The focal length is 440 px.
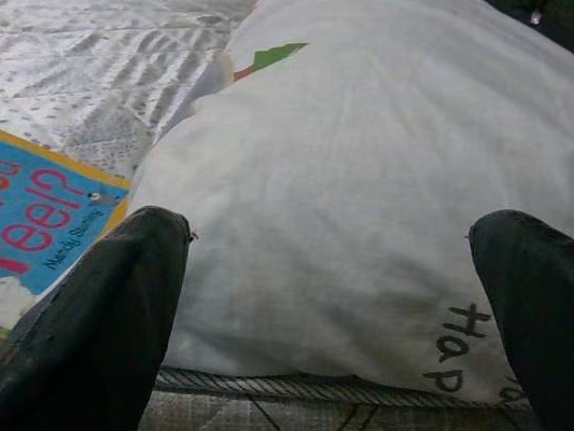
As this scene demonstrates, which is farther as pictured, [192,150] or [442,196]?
[192,150]

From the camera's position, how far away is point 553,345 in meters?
0.074

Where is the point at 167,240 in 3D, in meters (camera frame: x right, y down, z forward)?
(-0.024, 0.005, 0.088)

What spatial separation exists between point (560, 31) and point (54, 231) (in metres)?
0.501

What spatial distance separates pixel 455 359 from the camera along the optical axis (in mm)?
199

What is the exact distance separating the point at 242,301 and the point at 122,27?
0.621m

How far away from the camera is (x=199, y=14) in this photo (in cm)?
81.6

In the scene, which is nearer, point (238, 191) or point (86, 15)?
point (238, 191)

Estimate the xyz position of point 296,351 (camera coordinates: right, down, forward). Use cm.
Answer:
(0.5, 6.5, 21.1)

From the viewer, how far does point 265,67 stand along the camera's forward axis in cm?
28.4

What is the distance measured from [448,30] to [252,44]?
0.145 meters

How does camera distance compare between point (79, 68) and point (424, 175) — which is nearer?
point (424, 175)

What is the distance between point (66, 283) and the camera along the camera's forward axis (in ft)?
0.218

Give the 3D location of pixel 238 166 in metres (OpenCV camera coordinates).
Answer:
(-0.024, -0.024, 0.213)

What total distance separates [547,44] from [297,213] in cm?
25.2

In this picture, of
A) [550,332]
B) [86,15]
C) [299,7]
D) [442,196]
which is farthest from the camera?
[86,15]

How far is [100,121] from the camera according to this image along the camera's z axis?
1.457 ft

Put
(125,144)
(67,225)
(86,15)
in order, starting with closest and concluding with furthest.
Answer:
1. (67,225)
2. (125,144)
3. (86,15)

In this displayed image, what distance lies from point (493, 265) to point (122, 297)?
77mm

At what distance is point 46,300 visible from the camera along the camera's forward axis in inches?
2.52

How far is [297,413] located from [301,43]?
22.8 cm

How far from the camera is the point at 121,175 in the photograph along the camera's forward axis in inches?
15.06

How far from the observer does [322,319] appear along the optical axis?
0.655ft
